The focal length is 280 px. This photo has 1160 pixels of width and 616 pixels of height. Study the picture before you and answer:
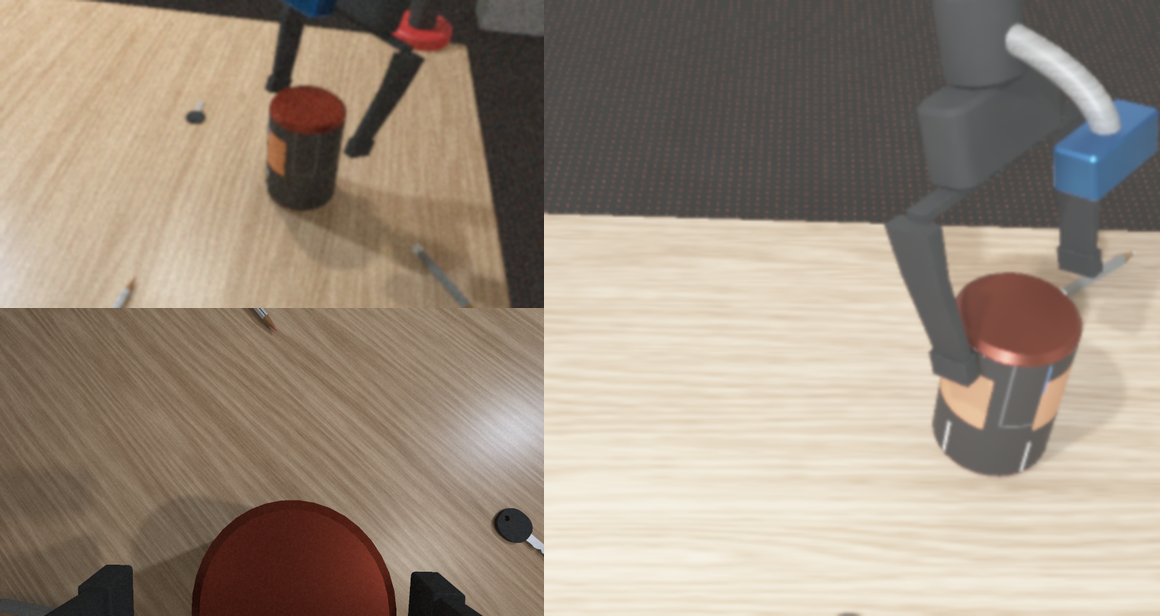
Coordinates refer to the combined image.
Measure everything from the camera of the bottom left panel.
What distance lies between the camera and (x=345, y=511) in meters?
0.214

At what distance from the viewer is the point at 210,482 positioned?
22.2 cm

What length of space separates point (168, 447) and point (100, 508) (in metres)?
0.069

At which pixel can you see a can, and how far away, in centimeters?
(292, 567), 10.2 centimeters

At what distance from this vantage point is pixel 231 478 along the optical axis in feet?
0.730

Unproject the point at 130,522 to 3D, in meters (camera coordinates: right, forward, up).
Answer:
(-0.107, 0.217, -0.046)

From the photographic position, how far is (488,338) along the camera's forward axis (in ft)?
0.805

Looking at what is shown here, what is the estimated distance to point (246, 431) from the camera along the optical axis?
231 mm

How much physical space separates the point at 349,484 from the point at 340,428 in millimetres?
45

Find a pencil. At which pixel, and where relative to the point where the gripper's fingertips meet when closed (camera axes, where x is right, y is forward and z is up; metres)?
(23,608), offset (-0.171, 0.084, -0.047)

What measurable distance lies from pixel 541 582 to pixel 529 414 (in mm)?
128

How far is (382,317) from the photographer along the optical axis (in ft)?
0.831

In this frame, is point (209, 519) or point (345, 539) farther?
point (209, 519)

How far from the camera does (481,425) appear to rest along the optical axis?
227mm

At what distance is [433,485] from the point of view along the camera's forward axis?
8.54 inches

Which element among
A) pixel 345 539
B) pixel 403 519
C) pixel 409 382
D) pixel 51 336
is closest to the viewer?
pixel 345 539

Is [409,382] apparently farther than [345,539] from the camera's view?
Yes

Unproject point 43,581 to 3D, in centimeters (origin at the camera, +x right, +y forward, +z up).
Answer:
(-16.7, 20.8, -8.8)

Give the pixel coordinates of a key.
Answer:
(516, 528)

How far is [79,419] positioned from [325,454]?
0.206m
